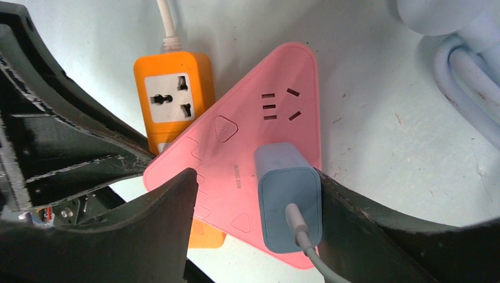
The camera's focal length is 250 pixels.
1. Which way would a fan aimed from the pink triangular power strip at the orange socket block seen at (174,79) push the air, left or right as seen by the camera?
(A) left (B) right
A
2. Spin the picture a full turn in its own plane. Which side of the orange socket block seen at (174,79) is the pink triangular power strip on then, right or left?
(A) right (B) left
A
